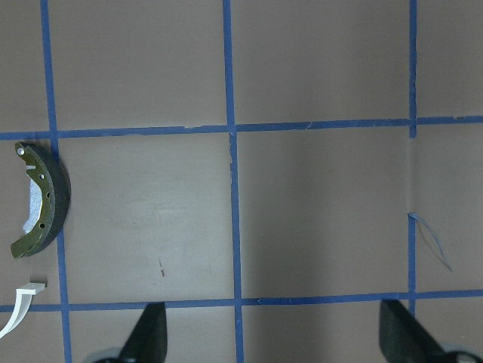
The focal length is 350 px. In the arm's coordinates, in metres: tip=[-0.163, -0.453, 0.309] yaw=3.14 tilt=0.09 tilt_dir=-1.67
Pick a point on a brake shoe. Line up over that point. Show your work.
Brake shoe: pixel (41, 200)
Going straight down, the gripper lands at: (252, 218)
Error right in the picture ≈ -0.280 m
Error up in the picture ≈ 0.033 m
Picture right, in the arm's axes = (cos(yaw), sin(yaw)) = (cos(3.14), sin(3.14)) = (-1.000, 0.002)
Picture up, in the arm's axes = (-sin(yaw), cos(yaw)) = (-0.002, -1.000)
Move = error right × picture right + error up × picture up = -0.280 × (-1.000, 0.002) + 0.033 × (-0.002, -1.000) = (0.280, -0.034) m
Target = tip + move = (-0.163, -0.453) + (0.280, -0.034) = (0.117, -0.487) m
Distance to move = √(0.280² + (-0.034)²) = 0.282 m
Already lined up (within 0.02 m)? 0.282 ≥ 0.02, so no
